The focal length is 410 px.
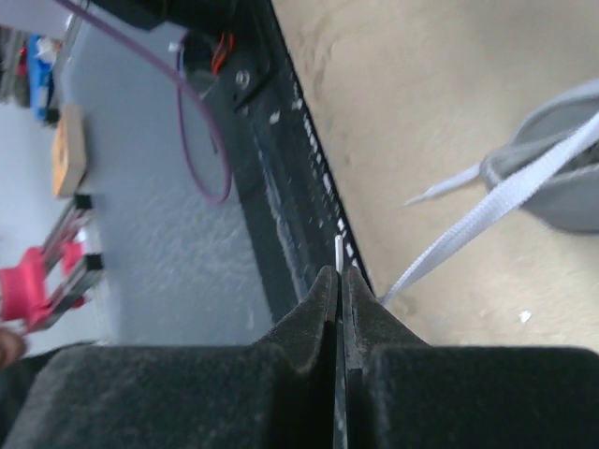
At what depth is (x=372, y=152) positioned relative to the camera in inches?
11.38

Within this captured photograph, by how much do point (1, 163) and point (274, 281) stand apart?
8.007 ft

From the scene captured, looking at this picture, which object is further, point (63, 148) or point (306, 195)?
point (63, 148)

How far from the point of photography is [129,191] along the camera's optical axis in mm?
601

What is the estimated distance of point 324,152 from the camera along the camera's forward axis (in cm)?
32.6

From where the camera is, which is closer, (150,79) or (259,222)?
(259,222)

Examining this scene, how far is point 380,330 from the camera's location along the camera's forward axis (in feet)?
0.278

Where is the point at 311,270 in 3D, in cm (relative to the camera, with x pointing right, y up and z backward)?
(1.0, -3.8, -33.5)

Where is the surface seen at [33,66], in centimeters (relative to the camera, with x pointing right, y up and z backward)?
(-66.3, 39.5, -109.4)

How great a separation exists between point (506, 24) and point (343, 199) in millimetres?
157

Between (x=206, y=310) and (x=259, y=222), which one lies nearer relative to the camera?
(x=259, y=222)

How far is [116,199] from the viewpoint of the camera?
2.095ft

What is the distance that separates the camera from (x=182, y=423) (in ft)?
0.104

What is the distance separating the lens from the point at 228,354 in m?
0.035

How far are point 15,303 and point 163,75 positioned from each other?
2.024 ft

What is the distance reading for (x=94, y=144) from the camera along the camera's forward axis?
2.285ft

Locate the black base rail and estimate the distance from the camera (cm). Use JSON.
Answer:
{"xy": [286, 186], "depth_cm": 35.4}

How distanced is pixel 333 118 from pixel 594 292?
0.697 feet
